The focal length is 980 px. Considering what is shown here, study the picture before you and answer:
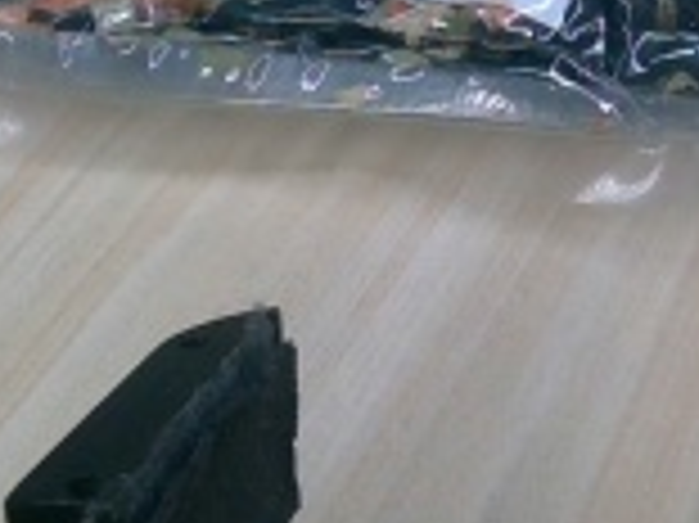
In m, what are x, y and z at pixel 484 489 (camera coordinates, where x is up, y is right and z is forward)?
(-0.033, 0.020, 0.140)

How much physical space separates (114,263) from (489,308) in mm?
62

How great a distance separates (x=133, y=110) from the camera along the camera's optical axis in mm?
192

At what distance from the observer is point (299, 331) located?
16.0 cm

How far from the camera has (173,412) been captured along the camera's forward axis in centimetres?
7.8

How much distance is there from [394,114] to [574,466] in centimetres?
7.6

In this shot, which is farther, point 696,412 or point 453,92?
point 453,92

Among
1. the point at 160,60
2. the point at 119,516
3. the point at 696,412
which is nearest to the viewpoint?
the point at 119,516

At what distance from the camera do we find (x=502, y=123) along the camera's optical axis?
0.180 metres

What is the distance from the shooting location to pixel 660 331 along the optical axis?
15.1 cm

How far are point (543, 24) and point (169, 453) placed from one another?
0.122 metres

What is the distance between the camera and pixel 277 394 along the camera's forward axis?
0.305ft

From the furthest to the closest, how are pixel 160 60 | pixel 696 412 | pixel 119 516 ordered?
pixel 160 60 > pixel 696 412 > pixel 119 516

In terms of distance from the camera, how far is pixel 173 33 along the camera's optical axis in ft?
0.601

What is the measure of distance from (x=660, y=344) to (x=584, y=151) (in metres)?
0.042

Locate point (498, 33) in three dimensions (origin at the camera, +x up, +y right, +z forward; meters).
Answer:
(0.040, 0.026, 0.172)

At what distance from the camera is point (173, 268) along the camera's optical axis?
0.170 m

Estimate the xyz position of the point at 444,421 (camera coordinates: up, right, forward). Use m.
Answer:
(-0.024, 0.015, 0.147)

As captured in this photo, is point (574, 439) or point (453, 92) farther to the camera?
point (453, 92)

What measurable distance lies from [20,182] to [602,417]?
0.357ft

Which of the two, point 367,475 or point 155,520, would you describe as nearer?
point 155,520

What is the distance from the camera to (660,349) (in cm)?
14.9

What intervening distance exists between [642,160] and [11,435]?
0.112m
